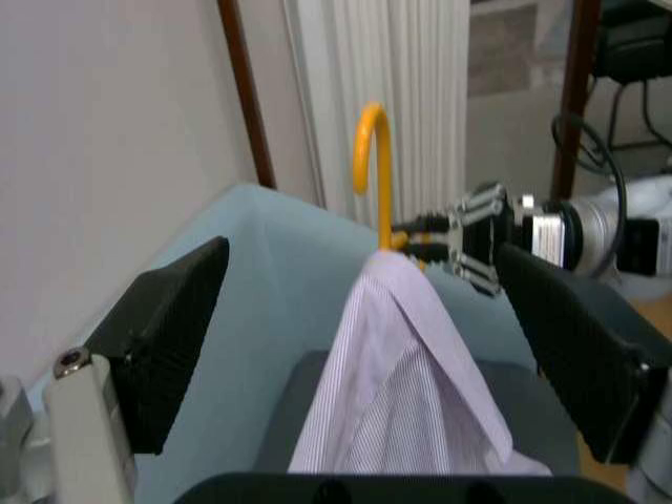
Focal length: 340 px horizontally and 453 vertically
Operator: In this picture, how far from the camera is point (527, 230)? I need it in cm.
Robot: 35 cm
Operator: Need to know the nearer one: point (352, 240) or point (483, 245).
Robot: point (483, 245)
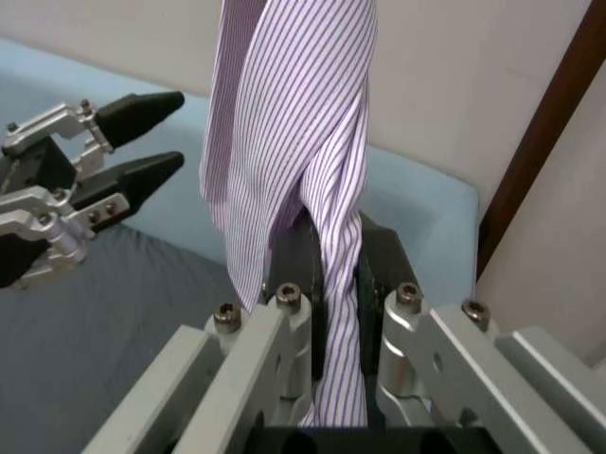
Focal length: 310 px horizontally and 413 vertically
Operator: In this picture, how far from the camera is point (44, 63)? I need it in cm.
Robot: 82 cm
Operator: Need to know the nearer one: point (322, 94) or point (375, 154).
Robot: point (322, 94)
